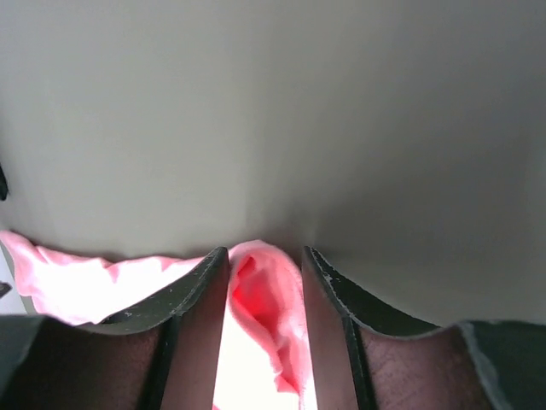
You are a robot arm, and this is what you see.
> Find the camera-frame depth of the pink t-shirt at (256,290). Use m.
0.161 m
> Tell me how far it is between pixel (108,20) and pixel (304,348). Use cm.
20.8 cm
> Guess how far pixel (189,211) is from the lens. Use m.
0.199 m
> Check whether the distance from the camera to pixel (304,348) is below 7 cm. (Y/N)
N
